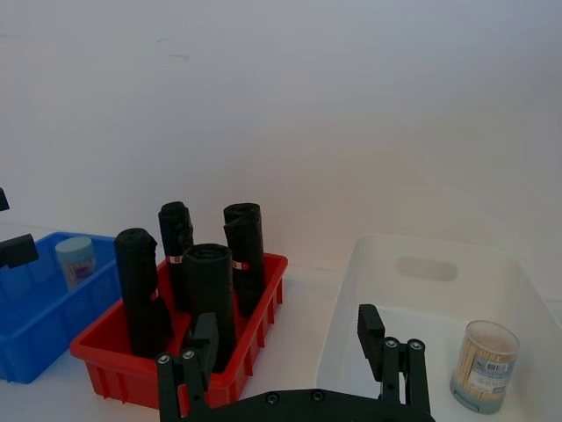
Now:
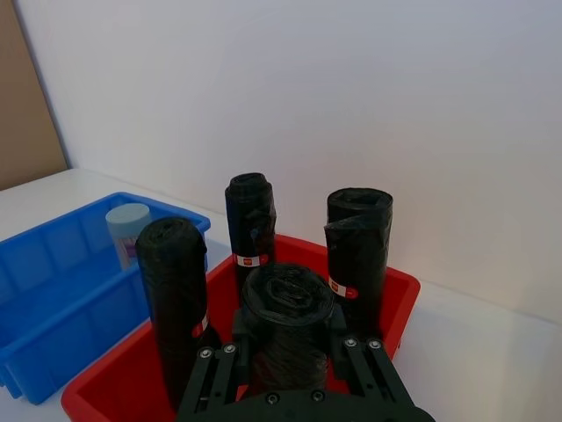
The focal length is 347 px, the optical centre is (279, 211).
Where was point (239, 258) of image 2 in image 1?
[171, 258]
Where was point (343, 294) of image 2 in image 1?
[240, 267]
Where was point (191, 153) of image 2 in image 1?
[114, 196]
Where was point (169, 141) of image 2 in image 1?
[92, 188]
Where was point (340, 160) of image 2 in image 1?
[232, 191]
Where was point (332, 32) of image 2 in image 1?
[217, 109]
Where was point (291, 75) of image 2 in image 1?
[192, 135]
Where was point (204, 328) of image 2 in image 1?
[156, 296]
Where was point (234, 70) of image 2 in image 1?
[149, 133]
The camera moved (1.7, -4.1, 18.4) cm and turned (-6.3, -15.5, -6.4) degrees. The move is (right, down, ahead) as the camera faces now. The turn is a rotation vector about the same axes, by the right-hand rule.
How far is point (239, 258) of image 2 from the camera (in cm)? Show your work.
Same point in image 1: (171, 258)
Lens distortion: small
Corrected for the turn = (171, 258) rotated by (6.3, 15.5, 6.4) degrees = (266, 212)
Shift in y = 212 - 258 = -46 px
Pixels from centre = 212 - 211 = 1 px
Depth = (focal length · move down - pixels from centre · move ahead) / shift = (347 · (-4.1) - 1 · 18.4) / (-46) = (-1422.7 - 18.4) / (-46) = -1441.1 / (-46) = 31.3 cm
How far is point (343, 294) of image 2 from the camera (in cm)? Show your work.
Same point in image 1: (240, 267)
Lens distortion: small
Corrected for the turn = (240, 267) rotated by (6.3, 15.5, 6.4) degrees = (330, 229)
Shift in y = 229 - 294 = -65 px
Pixels from centre = 229 - 211 = 18 px
Depth = (focal length · move down - pixels from centre · move ahead) / shift = (347 · (-4.1) - 18 · 18.4) / (-65) = (-1422.7 - 331.2) / (-65) = -1753.9 / (-65) = 27.0 cm
